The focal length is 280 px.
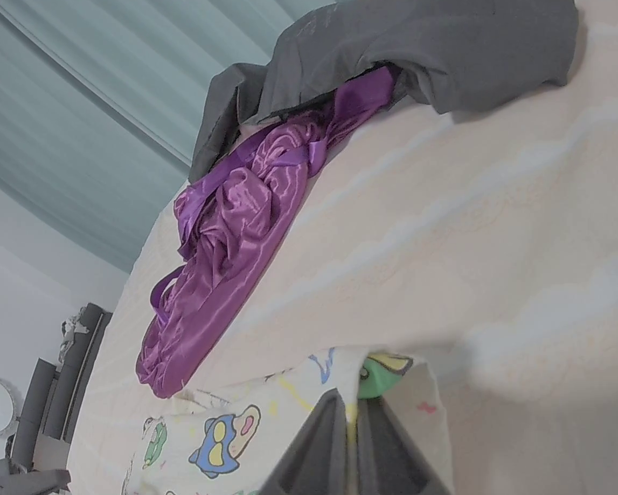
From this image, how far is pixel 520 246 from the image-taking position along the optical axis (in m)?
0.099

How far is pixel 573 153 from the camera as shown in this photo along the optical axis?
0.094 m

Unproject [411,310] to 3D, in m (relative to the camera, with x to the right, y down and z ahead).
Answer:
(0.049, 0.030, 0.126)

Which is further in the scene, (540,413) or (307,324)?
(307,324)

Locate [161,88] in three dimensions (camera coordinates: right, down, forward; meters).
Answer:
(-0.827, -0.856, 1.331)

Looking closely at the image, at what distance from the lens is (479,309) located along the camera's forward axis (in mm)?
101

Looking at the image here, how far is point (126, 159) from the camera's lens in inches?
65.16

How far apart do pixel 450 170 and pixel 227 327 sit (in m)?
0.227

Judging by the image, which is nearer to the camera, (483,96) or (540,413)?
(540,413)

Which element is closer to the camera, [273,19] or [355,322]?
[355,322]

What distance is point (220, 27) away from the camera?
3.651 feet

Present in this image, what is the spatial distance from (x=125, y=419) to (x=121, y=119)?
1.723m

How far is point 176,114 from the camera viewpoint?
1443mm

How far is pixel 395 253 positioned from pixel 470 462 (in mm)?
107

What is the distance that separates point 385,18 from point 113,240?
8.978 ft

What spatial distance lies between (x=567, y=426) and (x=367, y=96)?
0.940ft

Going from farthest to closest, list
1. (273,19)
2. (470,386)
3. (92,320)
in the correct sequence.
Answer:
1. (92,320)
2. (273,19)
3. (470,386)

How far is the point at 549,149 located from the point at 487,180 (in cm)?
3.7

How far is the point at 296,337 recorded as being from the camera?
17.6cm

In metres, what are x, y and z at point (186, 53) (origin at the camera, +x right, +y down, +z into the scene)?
(-0.650, -0.972, 1.201)

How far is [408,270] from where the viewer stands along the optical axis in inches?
5.47

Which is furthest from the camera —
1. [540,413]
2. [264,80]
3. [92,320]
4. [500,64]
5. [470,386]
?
[92,320]

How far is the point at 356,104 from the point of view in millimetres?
260
